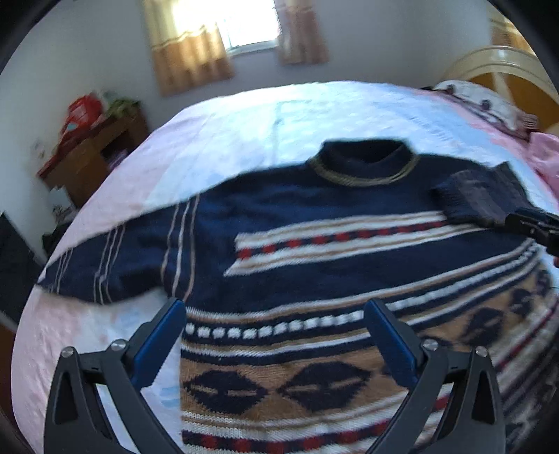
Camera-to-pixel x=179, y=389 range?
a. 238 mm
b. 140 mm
b.
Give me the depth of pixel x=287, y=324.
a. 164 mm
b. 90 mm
a.
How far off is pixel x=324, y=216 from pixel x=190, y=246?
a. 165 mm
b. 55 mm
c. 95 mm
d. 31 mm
a.
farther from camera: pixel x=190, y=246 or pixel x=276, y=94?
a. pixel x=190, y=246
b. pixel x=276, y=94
b.
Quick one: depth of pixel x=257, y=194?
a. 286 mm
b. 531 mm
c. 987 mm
a.
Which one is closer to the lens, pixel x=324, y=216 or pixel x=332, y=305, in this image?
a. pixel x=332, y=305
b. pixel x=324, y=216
a.
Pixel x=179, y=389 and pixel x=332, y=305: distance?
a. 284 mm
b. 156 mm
b.
